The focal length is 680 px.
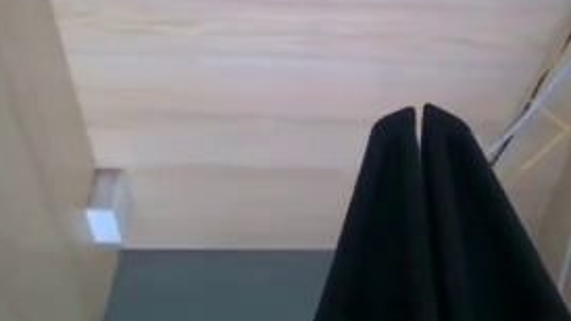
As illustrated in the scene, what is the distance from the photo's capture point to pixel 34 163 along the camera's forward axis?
2.755ft

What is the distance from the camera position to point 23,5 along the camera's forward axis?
0.80 meters

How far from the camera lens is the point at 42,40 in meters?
0.85

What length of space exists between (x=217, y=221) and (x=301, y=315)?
0.20m

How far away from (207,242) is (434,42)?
0.53 meters

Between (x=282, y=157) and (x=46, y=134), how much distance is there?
0.33 metres

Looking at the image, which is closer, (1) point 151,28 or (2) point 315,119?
(1) point 151,28

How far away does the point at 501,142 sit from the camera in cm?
100.1

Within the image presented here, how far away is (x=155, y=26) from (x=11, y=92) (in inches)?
7.69

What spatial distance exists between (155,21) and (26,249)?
306mm

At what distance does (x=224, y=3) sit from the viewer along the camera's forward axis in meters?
0.86

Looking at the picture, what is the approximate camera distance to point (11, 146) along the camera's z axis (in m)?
0.78

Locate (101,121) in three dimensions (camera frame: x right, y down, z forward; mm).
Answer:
(-251, -53, 1010)

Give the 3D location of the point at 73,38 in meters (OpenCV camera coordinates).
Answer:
(-0.259, -0.152, 0.911)

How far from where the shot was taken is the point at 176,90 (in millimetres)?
963

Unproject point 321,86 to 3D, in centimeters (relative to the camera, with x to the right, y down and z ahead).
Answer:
(5.3, -9.9, 94.5)

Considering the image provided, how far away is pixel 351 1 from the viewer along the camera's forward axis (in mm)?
850

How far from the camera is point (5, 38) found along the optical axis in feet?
2.48

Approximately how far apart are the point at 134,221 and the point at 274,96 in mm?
346
